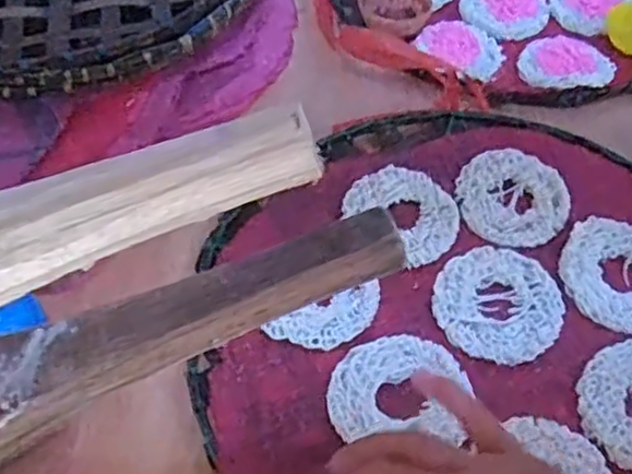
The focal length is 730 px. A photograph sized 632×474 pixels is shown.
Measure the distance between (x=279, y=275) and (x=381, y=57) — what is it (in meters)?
0.401

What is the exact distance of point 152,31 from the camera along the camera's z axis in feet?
1.793

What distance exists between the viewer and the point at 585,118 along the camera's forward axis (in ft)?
1.837

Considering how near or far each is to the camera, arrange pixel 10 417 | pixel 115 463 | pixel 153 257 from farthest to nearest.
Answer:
pixel 153 257, pixel 115 463, pixel 10 417

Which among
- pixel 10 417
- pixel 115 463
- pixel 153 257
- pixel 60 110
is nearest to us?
pixel 10 417

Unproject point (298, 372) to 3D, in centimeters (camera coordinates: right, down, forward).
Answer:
(-1.0, 8.0, 43.1)

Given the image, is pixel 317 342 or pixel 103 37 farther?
pixel 103 37

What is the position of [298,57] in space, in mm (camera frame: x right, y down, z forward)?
(-15, -152, 610)

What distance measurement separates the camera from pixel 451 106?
22.29 inches

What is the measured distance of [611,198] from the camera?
0.500 metres

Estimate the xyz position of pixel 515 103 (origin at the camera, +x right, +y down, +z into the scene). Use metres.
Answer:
(0.159, -0.106, 0.567)

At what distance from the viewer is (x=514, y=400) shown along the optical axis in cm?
41.7

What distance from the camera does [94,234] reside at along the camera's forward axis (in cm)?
18.0

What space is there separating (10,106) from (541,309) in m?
0.396

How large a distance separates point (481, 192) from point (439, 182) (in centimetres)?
3.1

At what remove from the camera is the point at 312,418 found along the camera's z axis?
1.358 feet

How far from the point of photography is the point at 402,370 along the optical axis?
0.423 m

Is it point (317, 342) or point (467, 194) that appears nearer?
point (317, 342)

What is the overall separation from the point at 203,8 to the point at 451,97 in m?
0.206

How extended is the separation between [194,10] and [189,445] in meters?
0.328

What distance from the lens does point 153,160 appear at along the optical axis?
7.22 inches

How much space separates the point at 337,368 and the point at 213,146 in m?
0.267

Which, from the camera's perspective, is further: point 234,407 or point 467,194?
point 467,194
